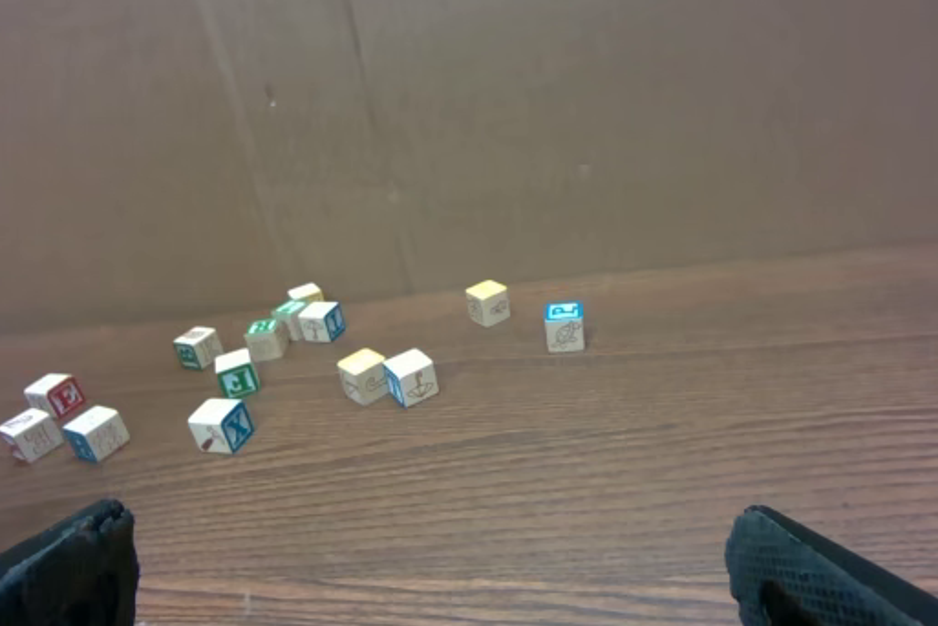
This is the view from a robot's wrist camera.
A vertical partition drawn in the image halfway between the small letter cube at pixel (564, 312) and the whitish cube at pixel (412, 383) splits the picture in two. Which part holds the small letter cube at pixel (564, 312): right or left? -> right
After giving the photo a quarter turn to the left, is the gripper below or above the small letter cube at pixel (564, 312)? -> below
